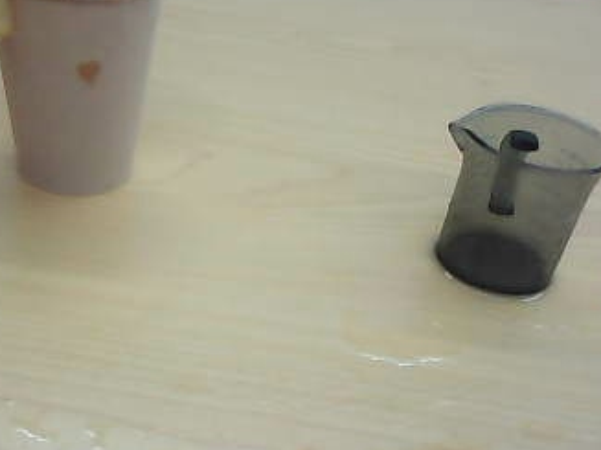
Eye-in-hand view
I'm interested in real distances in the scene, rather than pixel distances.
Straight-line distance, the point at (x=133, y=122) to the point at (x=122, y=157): 1.7 centimetres.
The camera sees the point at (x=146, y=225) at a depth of 36.2 centimetres.
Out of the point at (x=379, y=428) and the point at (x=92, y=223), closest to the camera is the point at (x=379, y=428).
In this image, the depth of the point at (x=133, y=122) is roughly 37.2 centimetres.
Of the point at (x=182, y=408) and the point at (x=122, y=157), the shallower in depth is the point at (x=182, y=408).
